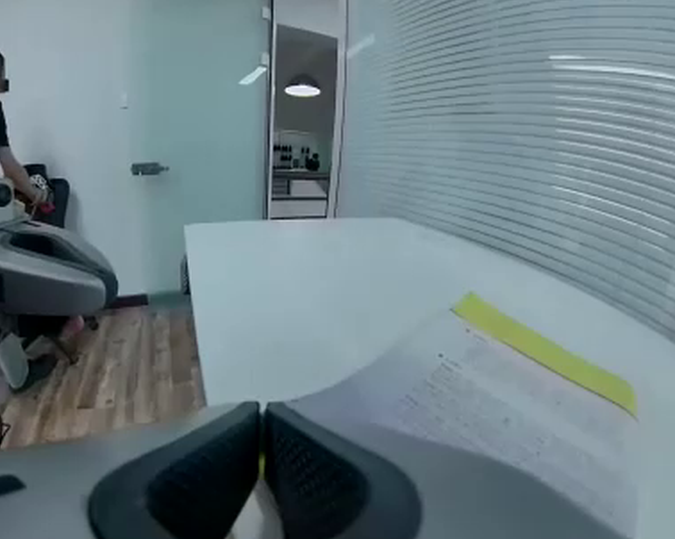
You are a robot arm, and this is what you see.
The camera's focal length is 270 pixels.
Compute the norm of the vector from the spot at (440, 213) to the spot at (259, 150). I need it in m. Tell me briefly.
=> A string stretched from the spot at (440, 213) to the spot at (259, 150) would measure 1.411 metres.
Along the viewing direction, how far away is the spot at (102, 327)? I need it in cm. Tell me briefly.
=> The z-distance from the camera to the spot at (102, 327) is 128.1 centimetres.
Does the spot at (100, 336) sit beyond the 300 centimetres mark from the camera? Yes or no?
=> No.
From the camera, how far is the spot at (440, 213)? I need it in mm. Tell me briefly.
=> Measured from the camera, the spot at (440, 213) is 723 millimetres away.
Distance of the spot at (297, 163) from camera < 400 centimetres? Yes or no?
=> Yes.
